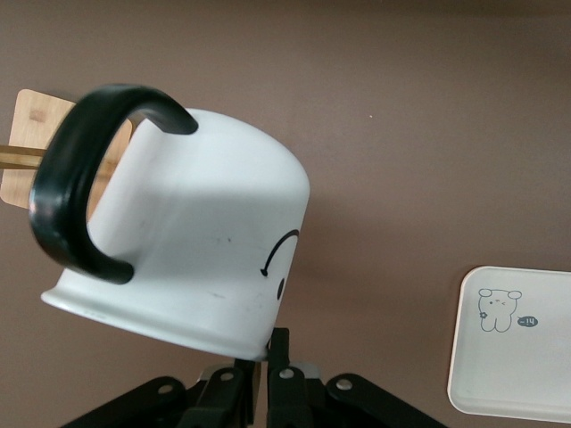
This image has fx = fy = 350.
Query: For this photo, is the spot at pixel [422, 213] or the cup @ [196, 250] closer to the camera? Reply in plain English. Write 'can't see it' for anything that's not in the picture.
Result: Pretty sure it's the cup @ [196, 250].
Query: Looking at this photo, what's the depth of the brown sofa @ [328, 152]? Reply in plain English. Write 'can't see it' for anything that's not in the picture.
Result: can't see it
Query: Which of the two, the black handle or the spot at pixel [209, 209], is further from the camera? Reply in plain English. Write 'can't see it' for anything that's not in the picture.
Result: The spot at pixel [209, 209].
